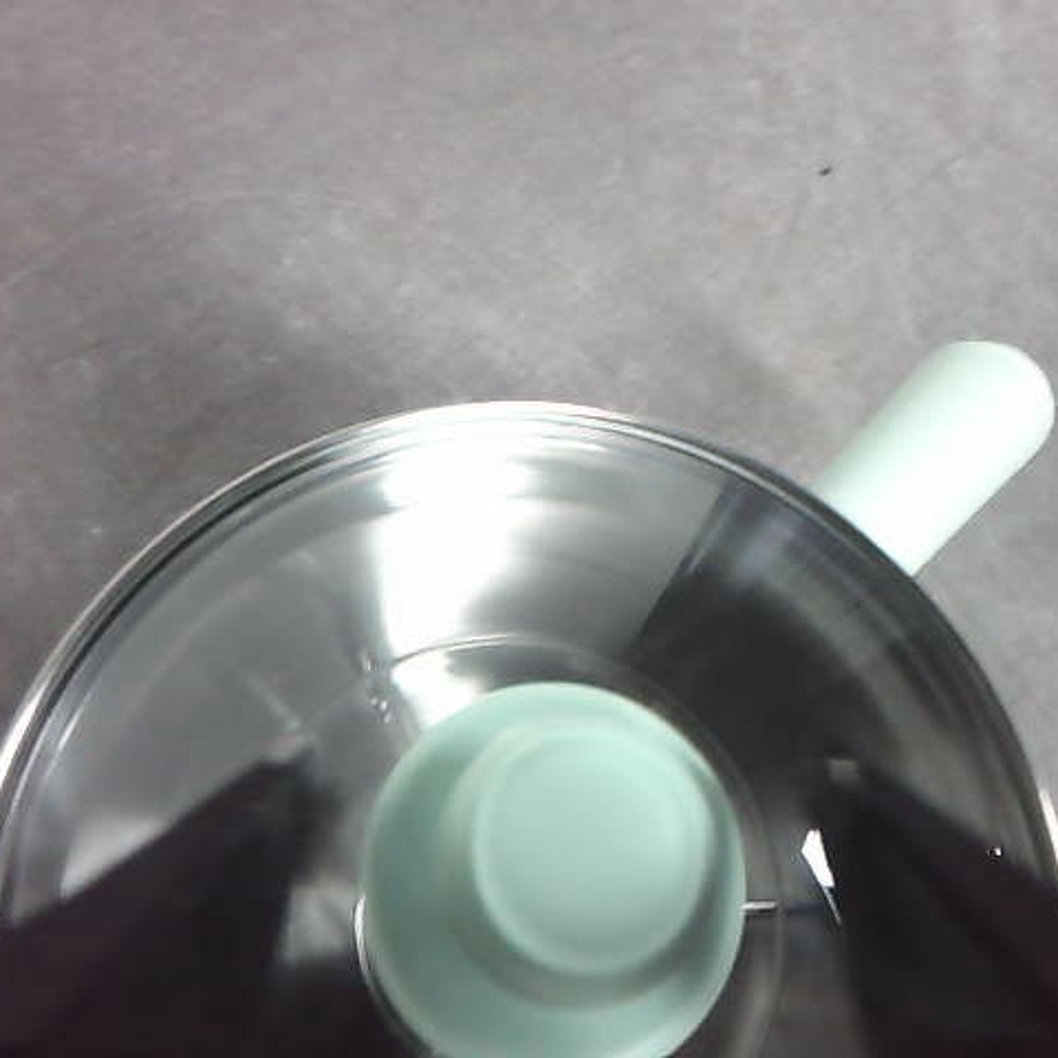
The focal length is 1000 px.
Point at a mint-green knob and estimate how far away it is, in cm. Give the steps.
Position in the image: (554, 858)
Edge pixels: (362, 870), (746, 870)
Apparent size = 746 - 362 = 384 px
Actual size: about 4.4 cm
Depth = focal length * actual size / apparent size = 1000 * 4.4 / 384 = 11.5 cm
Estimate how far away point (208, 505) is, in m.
0.16
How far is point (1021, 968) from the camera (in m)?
0.07
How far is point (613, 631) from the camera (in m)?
0.18
